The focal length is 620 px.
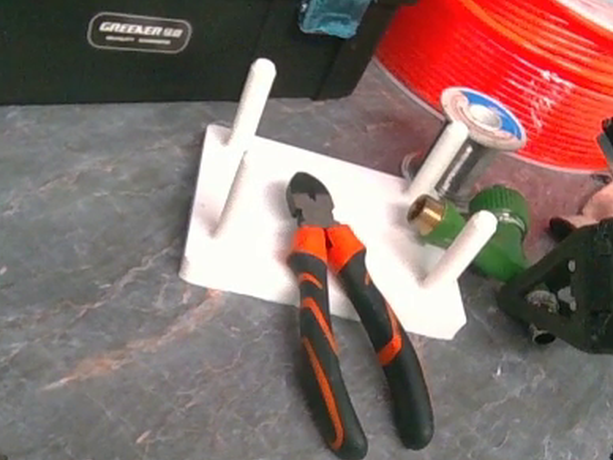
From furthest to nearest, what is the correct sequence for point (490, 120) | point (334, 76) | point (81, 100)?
point (334, 76) → point (490, 120) → point (81, 100)

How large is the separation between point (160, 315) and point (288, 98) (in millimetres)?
241

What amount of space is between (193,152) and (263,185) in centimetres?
5.7

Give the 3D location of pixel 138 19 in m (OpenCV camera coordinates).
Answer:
(-0.095, -0.118, 0.360)

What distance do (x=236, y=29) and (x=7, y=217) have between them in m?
0.18

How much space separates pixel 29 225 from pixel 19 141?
0.217 feet

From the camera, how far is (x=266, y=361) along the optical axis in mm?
300

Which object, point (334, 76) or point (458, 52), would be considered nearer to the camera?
point (334, 76)

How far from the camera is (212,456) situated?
0.26 metres

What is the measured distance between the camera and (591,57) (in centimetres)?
48.3

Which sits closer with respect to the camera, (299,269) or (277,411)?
(277,411)

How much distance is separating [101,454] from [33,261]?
10.7 cm

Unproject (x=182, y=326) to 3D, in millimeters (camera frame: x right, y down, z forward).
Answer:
(-61, 47, 300)

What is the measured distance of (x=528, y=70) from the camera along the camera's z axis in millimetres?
494

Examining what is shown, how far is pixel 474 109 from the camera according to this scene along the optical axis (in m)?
0.44

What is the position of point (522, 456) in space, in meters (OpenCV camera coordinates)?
(0.112, 0.117, 0.308)

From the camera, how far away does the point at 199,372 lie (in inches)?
11.15

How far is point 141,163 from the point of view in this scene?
14.80 inches

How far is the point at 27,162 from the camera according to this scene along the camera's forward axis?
346 millimetres

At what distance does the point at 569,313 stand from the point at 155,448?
22.2cm

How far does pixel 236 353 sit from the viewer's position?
0.978ft

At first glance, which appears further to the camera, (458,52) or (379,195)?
(458,52)

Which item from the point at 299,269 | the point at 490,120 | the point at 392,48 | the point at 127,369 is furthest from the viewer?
the point at 392,48
